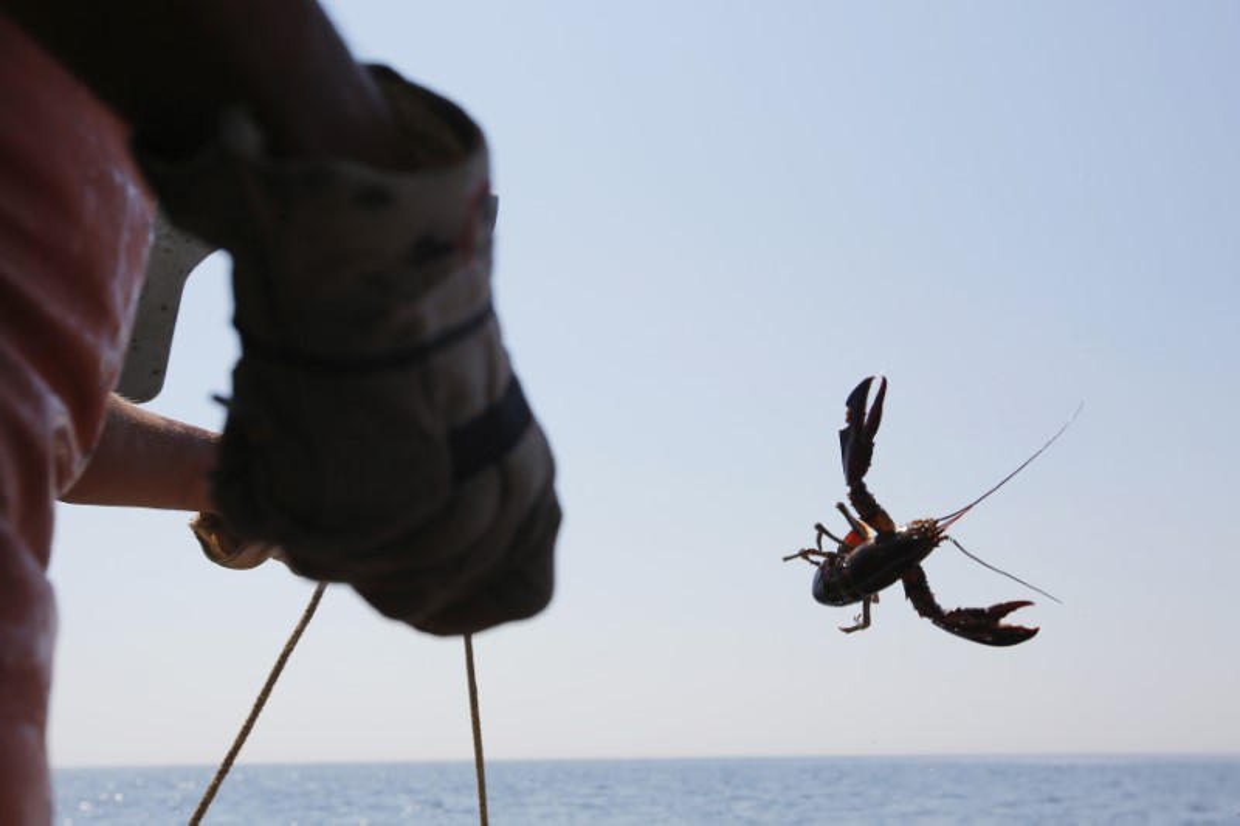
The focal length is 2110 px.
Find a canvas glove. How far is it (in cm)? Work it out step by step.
Pixel: (372, 371)
Edges: (242, 115), (461, 631)
Size in pixels = √((461 − 242)² + (631 − 115)²) = 561 px
True size ≈ 23.0 cm
Depth = focal length × true size / size in pixels = 2110 × 23.0 / 561 = 86.5 cm
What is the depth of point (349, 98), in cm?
86.8
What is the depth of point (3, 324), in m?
0.892
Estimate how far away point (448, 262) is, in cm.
86.9
